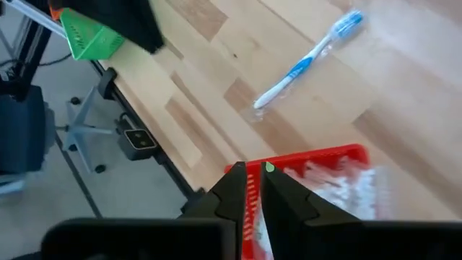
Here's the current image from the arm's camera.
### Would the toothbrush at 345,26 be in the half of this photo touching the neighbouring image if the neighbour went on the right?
yes

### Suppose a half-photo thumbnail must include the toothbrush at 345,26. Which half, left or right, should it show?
right

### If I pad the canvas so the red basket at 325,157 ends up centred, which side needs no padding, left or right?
left

